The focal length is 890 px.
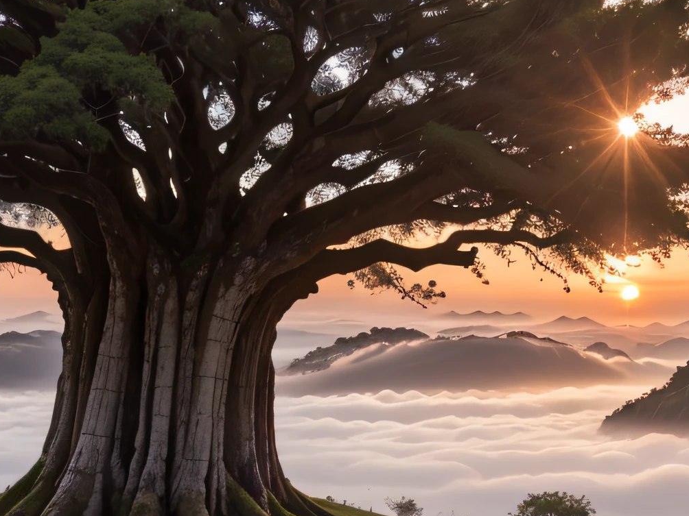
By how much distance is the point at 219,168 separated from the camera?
1963 cm

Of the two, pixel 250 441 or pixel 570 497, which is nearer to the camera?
pixel 250 441

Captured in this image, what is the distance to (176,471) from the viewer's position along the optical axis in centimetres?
1846

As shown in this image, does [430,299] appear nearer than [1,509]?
No

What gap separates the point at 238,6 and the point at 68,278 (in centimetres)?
887

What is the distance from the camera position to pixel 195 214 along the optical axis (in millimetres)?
20210

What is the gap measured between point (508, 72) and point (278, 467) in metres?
11.9

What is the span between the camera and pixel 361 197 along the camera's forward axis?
64.3 feet

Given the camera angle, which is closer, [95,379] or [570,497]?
[95,379]

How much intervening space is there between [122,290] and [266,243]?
3.39 metres

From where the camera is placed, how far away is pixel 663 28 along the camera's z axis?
17238 millimetres

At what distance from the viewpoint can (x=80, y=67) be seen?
14.4 meters

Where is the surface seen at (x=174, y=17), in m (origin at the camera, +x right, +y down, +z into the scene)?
(-2.86, -4.04, 15.13)

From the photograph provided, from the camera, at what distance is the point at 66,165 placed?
17881mm

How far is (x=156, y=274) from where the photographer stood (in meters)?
19.3

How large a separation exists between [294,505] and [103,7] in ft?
44.9

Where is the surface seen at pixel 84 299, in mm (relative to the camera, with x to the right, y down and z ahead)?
(-6396, 1034, 21678)

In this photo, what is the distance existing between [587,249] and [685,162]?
3.47 meters

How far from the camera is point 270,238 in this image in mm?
19717

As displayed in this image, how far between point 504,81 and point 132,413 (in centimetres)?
1063

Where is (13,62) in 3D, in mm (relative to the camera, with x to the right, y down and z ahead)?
(-6569, -3865, 17740)
